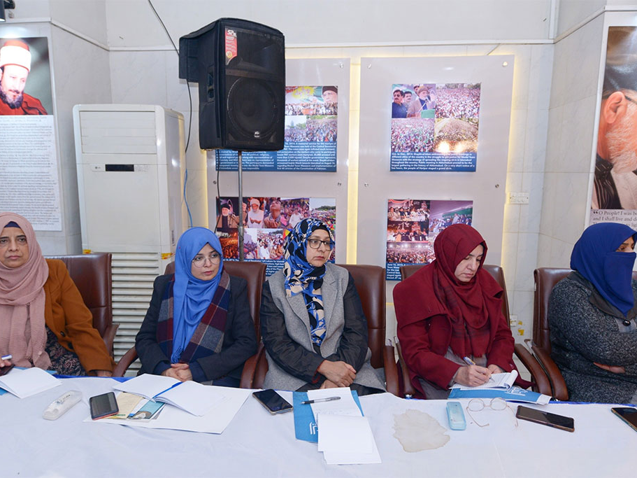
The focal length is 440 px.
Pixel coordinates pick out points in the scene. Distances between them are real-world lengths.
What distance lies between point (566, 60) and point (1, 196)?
3933 mm

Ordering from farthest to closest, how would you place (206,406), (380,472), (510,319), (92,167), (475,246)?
(510,319), (92,167), (475,246), (206,406), (380,472)

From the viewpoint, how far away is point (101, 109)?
277 centimetres

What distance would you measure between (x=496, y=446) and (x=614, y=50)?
2497 mm

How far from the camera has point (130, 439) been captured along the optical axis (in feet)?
3.97

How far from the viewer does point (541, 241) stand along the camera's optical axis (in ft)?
10.7

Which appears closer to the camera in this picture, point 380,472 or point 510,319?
point 380,472

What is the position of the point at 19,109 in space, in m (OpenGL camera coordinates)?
(-1.97, 0.85, -2.87)

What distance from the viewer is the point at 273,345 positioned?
6.58 ft

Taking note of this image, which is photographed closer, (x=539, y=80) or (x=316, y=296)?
(x=316, y=296)

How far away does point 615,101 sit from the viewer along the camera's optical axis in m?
2.61

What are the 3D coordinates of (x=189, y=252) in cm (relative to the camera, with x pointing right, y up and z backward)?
(-60, -6, -202)

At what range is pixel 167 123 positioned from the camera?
2869mm

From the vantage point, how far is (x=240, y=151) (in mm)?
2730

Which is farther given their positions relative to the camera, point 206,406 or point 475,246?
point 475,246

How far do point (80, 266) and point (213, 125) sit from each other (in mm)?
1042

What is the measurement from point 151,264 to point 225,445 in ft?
6.48

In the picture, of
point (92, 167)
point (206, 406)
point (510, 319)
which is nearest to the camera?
point (206, 406)

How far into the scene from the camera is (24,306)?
78.0 inches

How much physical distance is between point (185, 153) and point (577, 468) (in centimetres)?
305

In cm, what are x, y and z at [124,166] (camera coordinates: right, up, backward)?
(-126, 47, -282)

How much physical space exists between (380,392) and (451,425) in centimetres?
81

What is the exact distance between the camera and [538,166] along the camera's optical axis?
3.22m
